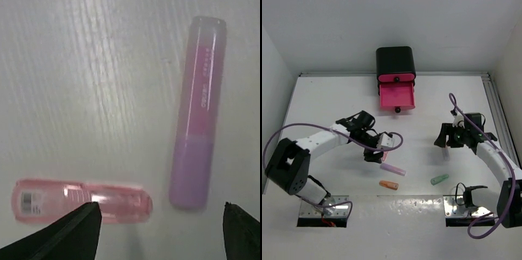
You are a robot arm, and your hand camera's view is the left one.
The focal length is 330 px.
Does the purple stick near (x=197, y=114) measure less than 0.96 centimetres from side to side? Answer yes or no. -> no
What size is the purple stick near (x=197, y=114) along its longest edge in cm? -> 12.1
